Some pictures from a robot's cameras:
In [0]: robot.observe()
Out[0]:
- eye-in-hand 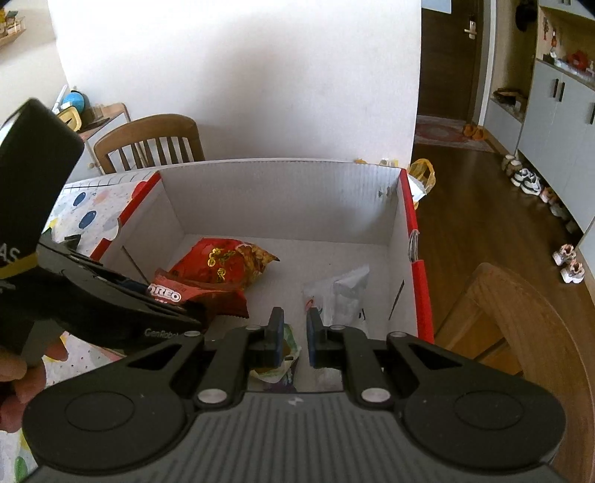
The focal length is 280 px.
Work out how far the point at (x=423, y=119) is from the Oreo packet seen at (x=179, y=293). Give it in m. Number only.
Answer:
2.746
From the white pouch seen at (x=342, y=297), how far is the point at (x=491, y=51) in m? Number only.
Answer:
2.774
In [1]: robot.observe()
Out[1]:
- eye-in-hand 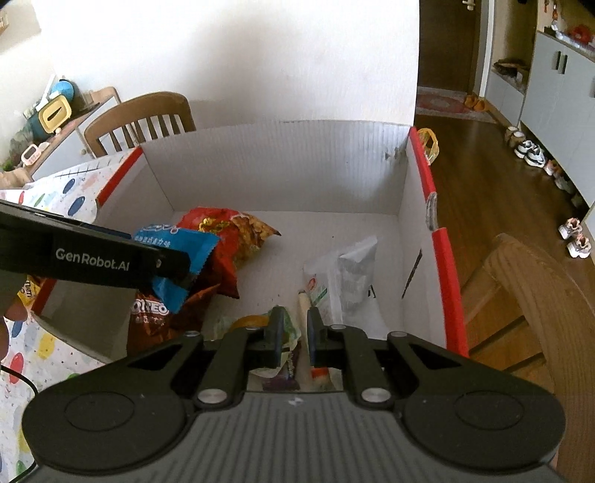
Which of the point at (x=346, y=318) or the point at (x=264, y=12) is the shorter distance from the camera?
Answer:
point at (x=346, y=318)
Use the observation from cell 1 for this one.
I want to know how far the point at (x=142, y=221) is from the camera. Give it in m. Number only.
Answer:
0.274
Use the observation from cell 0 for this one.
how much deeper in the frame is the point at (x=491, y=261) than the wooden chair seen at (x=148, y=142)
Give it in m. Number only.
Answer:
0.345
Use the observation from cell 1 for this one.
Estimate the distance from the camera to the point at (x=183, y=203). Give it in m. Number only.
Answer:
0.318
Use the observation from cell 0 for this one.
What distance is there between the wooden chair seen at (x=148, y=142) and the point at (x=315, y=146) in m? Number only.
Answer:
0.671
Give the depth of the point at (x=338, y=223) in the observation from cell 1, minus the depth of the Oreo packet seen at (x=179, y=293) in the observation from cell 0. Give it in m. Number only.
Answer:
0.086
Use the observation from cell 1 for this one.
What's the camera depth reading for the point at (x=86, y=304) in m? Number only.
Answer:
0.192
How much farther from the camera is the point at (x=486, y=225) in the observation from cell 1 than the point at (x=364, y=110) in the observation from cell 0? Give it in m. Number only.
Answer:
0.180
